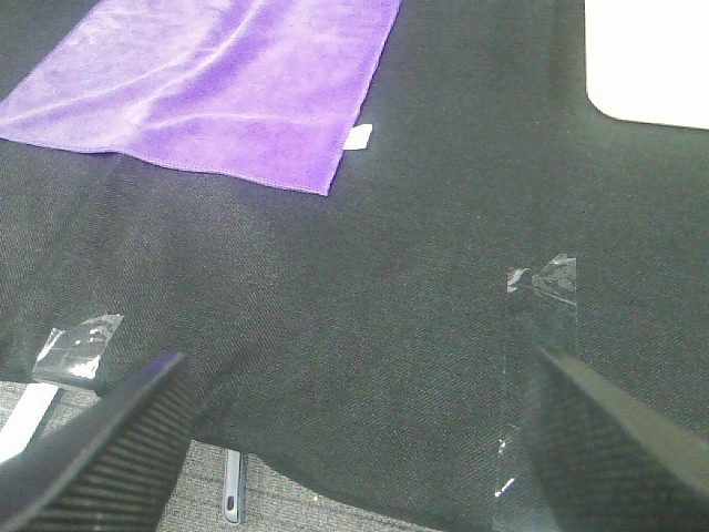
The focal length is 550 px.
1. Camera distance of the spot at (552,315)?
35.1 centimeters
2. Let me know how far beyond the spot at (181,429) the spot at (427,72) sits along the viewing direction.
36.9 centimeters
3. How far away from the viewer does the spot at (585,405) sit?
9.4 centimeters
